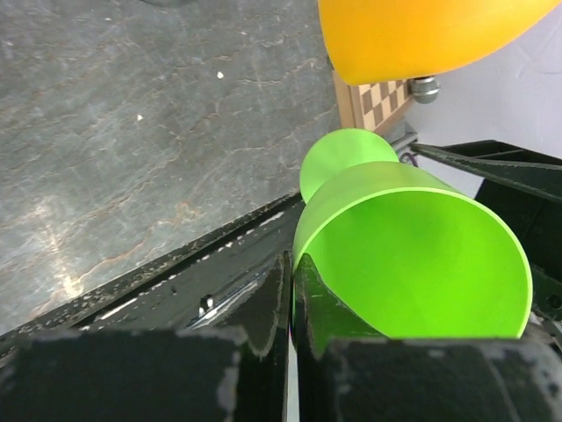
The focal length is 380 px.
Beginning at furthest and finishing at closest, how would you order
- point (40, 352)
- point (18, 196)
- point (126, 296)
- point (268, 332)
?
point (126, 296) → point (18, 196) → point (268, 332) → point (40, 352)

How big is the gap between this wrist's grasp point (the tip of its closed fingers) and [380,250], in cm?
6.8

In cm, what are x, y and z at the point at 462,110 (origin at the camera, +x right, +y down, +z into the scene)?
(35.6, -19.7, 72.6)

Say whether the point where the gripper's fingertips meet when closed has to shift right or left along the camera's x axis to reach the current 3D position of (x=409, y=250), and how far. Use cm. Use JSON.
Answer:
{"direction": "right", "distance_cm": 5.8}

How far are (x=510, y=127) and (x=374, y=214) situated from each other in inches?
24.53

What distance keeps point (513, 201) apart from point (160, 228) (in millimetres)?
286

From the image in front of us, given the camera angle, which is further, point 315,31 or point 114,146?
point 315,31

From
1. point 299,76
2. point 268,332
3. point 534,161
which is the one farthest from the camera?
point 299,76

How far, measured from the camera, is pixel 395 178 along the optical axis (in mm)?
128

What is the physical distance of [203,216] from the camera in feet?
1.265

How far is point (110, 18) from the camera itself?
0.946 feet

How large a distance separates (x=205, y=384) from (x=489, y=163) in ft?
0.773

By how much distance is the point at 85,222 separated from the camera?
0.297 meters

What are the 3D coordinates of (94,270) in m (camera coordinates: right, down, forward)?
(-0.148, 0.047, 0.309)

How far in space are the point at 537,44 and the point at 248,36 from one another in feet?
1.710

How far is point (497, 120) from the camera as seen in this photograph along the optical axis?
27.33 inches

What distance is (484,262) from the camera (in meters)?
0.141

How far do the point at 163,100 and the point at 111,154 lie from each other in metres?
0.066

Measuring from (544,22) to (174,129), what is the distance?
62.9 cm

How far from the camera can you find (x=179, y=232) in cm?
36.7

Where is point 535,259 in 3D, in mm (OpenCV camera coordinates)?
(158, 30, 228)

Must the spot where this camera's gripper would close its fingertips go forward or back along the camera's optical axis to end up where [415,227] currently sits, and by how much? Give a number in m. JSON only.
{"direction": "forward", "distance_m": 0.035}

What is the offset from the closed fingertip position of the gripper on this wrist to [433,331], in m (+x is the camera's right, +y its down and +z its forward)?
(0.057, 0.031, 0.003)

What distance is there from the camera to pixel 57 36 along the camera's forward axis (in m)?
0.264

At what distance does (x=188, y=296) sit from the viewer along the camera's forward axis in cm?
38.4

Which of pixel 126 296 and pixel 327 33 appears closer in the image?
pixel 327 33

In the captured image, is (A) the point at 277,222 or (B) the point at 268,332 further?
(A) the point at 277,222
